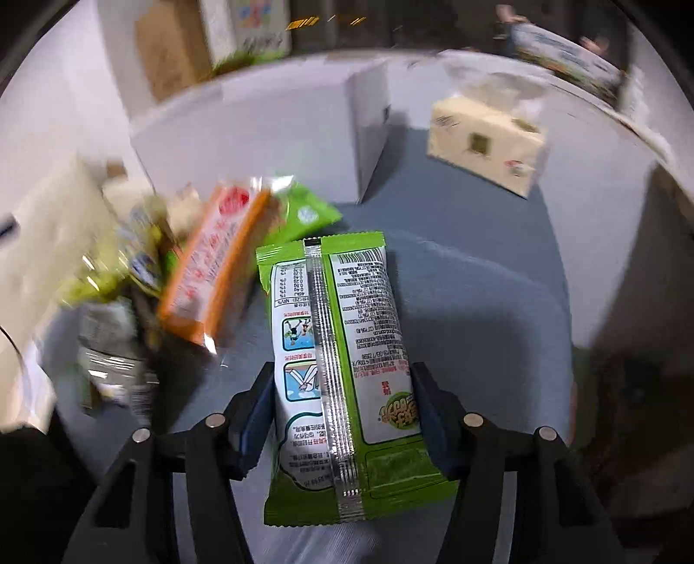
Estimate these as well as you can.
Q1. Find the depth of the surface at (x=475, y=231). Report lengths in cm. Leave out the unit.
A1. 20.1

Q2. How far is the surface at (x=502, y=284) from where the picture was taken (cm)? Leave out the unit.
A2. 16.9

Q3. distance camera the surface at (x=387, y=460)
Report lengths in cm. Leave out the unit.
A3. 8.3

